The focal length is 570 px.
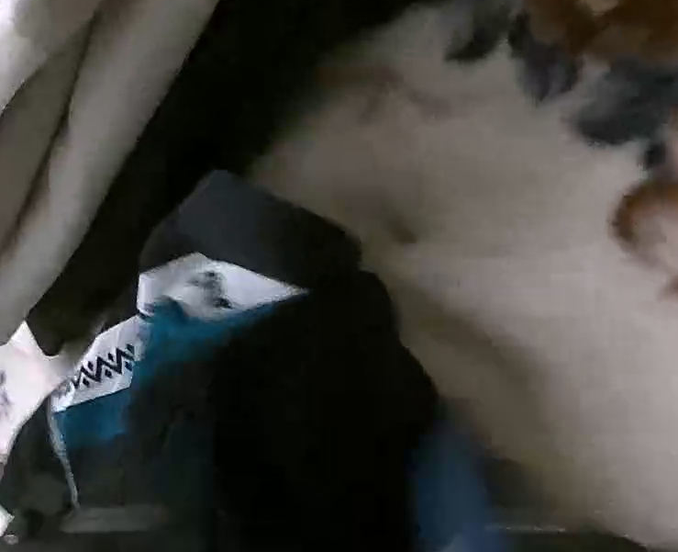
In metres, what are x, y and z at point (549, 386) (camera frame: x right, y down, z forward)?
(0.039, 0.020, 0.098)

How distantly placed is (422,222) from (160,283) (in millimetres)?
56

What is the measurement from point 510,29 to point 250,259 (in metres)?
0.07

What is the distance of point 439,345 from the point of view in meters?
0.11

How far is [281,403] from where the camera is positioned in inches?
3.71

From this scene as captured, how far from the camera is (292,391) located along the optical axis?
9.5 centimetres

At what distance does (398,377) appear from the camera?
0.10 m

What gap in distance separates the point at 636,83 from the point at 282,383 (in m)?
0.08

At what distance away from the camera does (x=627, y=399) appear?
0.09m

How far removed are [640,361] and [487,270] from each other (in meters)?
0.03

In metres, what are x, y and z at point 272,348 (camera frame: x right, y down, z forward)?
(-0.012, 0.013, 0.098)

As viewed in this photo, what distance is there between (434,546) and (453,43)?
0.09 metres

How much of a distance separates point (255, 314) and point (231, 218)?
1.9cm

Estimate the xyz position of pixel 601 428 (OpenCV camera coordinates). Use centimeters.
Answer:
(4.8, 2.8, 9.2)

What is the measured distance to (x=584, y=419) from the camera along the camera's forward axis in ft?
0.31

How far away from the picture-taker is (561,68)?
0.289 ft

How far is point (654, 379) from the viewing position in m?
0.09

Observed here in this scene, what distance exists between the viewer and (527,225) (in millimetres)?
97
